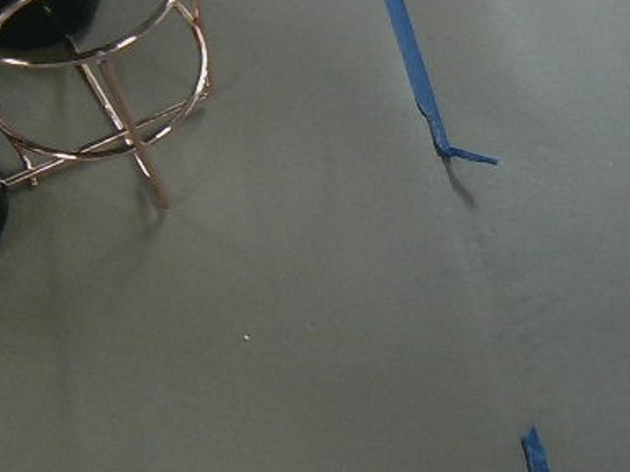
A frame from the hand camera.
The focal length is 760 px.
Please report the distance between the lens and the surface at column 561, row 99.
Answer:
14.9 inches
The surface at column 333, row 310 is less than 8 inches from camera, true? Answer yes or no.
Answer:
no
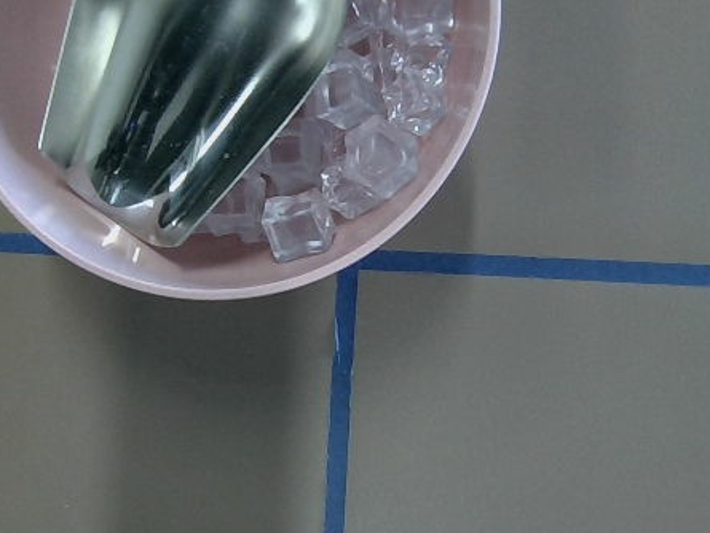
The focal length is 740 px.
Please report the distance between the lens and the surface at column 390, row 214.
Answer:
10.7 inches
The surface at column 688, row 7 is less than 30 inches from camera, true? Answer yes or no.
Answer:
yes
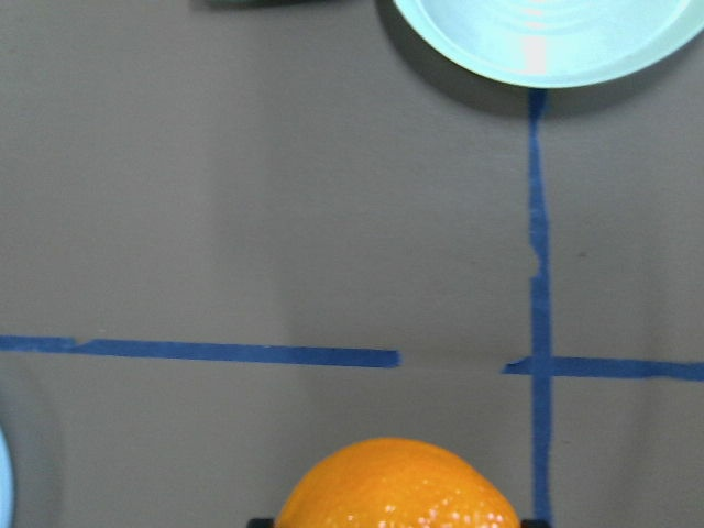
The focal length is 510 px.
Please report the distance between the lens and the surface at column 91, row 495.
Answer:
12.5 inches
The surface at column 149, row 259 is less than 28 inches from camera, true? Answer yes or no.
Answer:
yes
